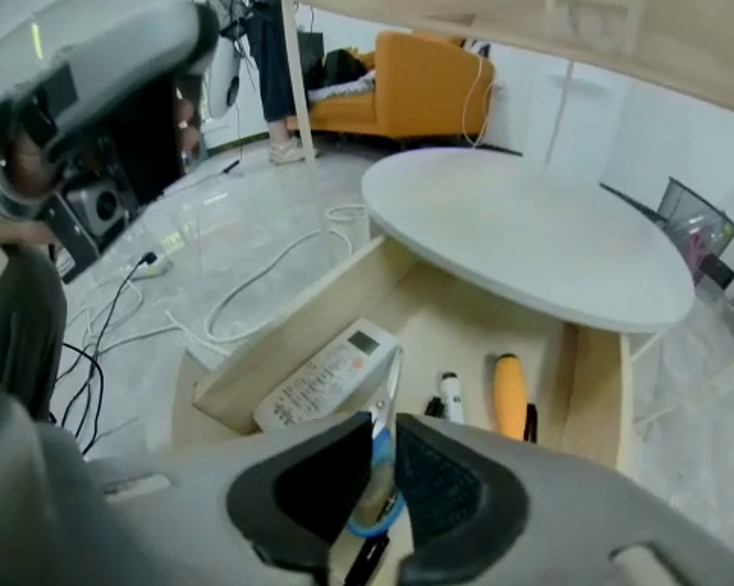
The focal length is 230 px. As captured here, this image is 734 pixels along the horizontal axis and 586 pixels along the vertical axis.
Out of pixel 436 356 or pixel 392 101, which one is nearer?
pixel 436 356

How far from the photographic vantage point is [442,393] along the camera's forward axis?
0.578 ft

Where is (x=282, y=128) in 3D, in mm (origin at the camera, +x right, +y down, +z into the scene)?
(-492, -931, 1120)

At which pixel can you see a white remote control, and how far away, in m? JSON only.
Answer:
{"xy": [326, 381], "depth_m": 0.182}

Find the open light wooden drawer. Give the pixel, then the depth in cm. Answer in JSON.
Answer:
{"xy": [593, 387], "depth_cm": 13.4}

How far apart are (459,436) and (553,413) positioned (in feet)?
0.541

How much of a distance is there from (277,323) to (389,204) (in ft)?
0.465

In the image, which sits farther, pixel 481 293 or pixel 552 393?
pixel 481 293

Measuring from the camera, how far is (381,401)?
0.187 m

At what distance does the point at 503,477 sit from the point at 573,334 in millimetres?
260

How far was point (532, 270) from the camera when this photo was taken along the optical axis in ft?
0.430

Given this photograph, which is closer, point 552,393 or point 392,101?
point 552,393

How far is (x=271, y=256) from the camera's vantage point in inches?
20.69

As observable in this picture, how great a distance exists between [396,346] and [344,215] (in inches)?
20.70

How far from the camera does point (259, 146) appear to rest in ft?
6.571

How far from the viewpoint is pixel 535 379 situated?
0.181m

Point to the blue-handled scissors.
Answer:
[376,493]

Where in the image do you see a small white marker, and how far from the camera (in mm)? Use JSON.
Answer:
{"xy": [453, 399], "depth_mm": 167}

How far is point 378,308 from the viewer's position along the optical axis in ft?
0.847

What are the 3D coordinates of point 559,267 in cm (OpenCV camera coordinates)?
(13.7, -1.9, 13.2)

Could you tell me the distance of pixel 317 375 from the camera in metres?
0.185
